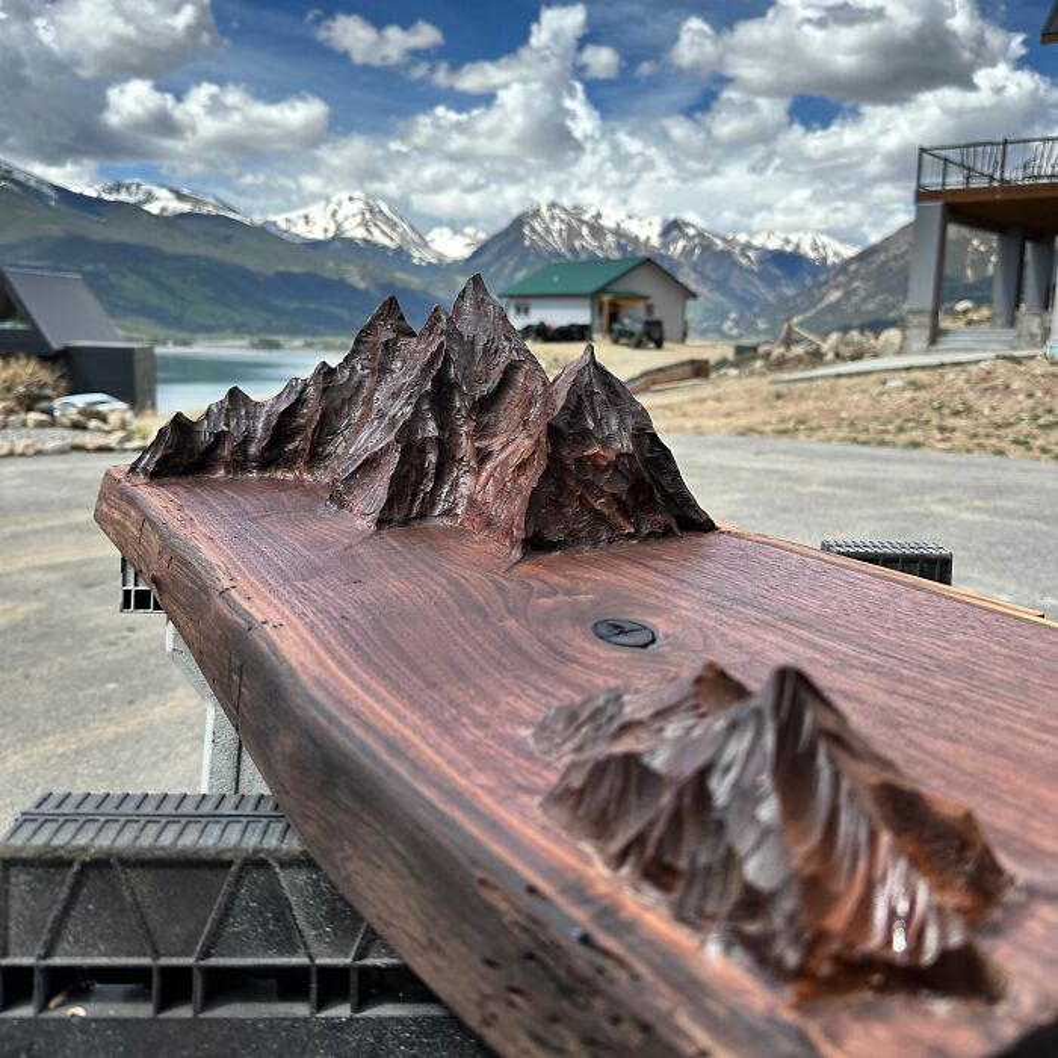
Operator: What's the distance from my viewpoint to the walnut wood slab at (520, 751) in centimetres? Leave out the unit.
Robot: 67.4
